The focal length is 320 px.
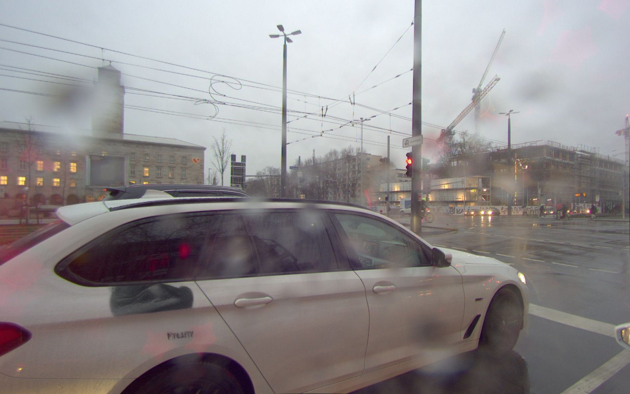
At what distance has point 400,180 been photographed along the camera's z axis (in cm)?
1519

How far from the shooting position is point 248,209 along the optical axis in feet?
6.98

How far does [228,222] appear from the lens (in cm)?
210

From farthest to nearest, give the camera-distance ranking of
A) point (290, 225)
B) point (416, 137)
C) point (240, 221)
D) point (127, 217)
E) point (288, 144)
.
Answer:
point (288, 144) > point (416, 137) > point (290, 225) > point (240, 221) > point (127, 217)

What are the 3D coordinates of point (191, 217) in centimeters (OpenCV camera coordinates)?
(-77, 11, 198)

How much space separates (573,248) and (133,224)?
12258mm

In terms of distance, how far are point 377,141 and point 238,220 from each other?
1396cm

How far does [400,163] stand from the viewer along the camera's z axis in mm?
15144

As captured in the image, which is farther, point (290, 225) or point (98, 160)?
point (98, 160)

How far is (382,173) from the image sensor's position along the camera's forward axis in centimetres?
1531

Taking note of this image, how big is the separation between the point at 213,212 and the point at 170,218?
252 millimetres

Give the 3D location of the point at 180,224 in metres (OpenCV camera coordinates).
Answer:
(-0.84, 0.15, 1.99)

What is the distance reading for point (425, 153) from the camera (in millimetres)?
14612

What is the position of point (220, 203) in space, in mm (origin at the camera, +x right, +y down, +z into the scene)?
(-616, 22, 2062)

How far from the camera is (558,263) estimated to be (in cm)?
756

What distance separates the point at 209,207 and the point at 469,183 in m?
82.5

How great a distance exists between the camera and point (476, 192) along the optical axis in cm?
7505

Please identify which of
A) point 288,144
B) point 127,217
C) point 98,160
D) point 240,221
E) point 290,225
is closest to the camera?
point 127,217

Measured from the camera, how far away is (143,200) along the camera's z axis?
2022 mm

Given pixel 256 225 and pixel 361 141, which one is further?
pixel 361 141

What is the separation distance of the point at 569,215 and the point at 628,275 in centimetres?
3381

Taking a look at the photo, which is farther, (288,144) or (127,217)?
(288,144)

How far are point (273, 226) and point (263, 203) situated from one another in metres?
0.18
